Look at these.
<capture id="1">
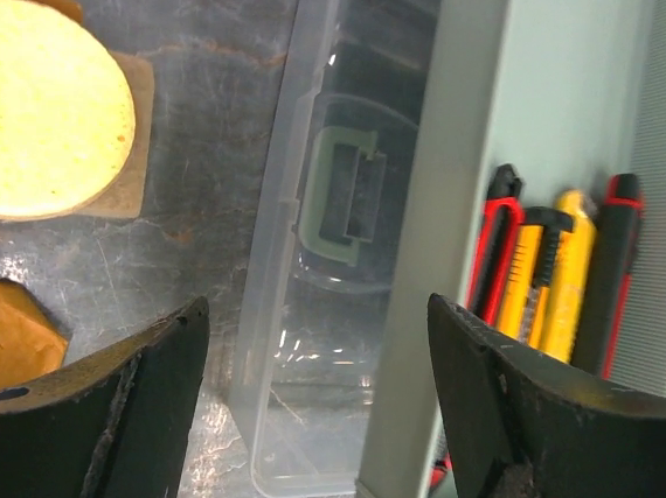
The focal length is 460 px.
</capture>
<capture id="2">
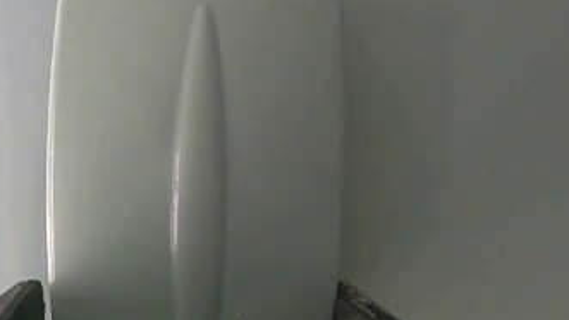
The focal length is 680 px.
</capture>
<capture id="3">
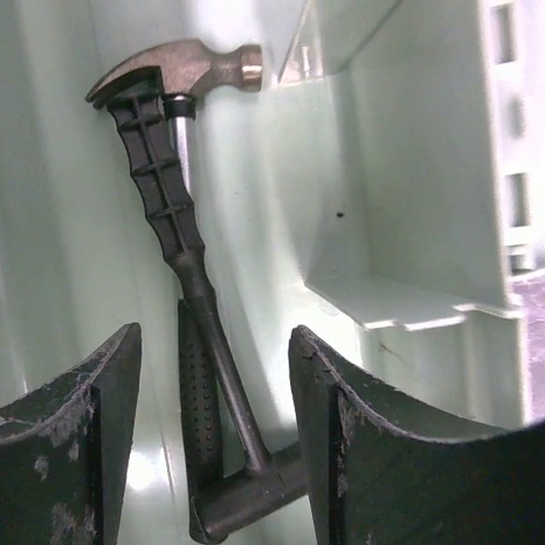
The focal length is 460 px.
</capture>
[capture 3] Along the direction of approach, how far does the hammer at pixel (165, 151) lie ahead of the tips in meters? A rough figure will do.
0.09 metres

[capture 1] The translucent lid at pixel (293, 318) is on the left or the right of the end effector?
left

